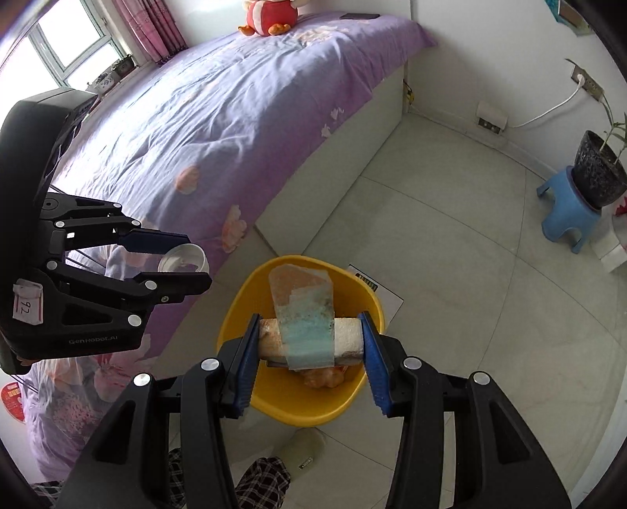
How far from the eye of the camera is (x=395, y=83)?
0.72 metres

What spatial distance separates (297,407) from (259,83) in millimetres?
590

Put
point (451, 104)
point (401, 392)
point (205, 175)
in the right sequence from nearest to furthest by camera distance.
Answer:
1. point (401, 392)
2. point (205, 175)
3. point (451, 104)

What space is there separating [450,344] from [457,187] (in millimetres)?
564

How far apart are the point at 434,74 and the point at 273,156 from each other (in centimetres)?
90.9

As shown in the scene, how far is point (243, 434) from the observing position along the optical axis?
1.844 ft

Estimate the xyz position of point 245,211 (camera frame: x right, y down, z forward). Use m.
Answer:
(-0.109, -0.075, 0.371)

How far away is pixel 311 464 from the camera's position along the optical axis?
46.6cm

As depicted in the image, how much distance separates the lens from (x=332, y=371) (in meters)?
0.43

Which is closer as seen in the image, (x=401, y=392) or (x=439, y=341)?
(x=401, y=392)

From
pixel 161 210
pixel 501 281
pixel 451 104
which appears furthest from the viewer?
pixel 451 104

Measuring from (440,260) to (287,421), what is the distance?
0.63m

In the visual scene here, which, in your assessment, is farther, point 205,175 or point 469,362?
point 469,362

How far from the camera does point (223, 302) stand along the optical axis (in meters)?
0.54

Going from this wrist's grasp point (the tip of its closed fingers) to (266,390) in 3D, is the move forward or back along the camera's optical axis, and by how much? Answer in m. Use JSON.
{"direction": "forward", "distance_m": 0.191}

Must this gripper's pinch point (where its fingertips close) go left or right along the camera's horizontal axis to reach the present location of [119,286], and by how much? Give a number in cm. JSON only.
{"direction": "left", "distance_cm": 9.8}

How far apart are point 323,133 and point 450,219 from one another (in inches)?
21.10

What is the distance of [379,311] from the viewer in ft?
0.95

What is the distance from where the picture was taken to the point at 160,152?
36.7cm

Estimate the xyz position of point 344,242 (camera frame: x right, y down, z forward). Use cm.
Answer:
(10.0, -4.8, 75.6)

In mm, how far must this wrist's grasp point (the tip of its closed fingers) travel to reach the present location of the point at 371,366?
47

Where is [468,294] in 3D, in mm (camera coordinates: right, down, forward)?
(466, 111, 609)

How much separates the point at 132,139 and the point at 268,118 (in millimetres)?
602

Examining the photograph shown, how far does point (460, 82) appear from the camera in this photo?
657mm

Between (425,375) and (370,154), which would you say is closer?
(425,375)

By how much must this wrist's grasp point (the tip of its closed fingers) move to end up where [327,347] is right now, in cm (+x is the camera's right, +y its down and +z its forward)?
(0.5, 0.3, -2.9)

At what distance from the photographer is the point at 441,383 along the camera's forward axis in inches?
2.46
